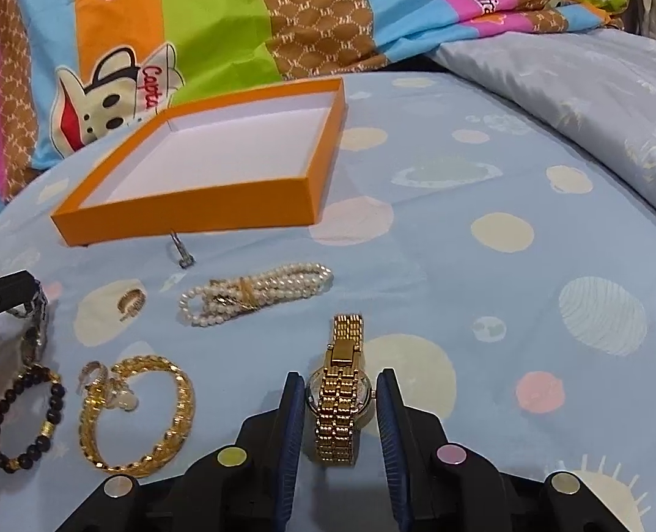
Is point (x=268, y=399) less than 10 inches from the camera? Yes
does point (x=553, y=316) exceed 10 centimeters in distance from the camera Yes
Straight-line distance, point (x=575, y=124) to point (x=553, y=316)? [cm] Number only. 19.0
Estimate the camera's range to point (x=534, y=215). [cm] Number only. 19.3
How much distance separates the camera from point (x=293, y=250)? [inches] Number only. 7.9
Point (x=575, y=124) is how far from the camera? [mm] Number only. 237
